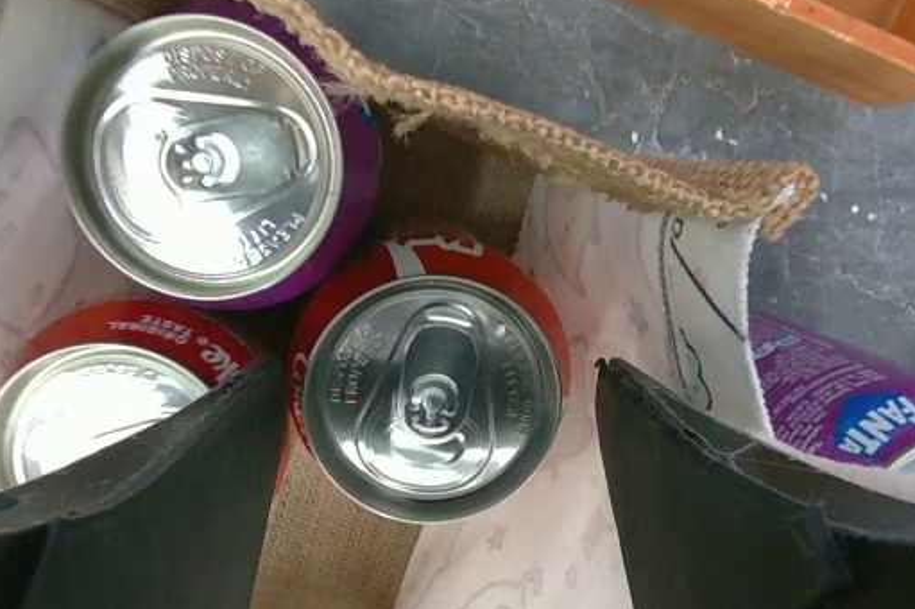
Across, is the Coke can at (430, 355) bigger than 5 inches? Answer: No
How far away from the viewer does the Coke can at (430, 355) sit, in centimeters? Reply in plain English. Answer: The Coke can at (430, 355) appears at a camera distance of 14.2 centimeters.
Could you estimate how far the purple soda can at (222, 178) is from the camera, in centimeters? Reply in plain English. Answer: In camera coordinates, the purple soda can at (222, 178) has a depth of 13.3 centimeters.
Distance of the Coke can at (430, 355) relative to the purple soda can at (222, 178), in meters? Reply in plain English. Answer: Going straight from the purple soda can at (222, 178) to the Coke can at (430, 355) covers 0.053 meters.
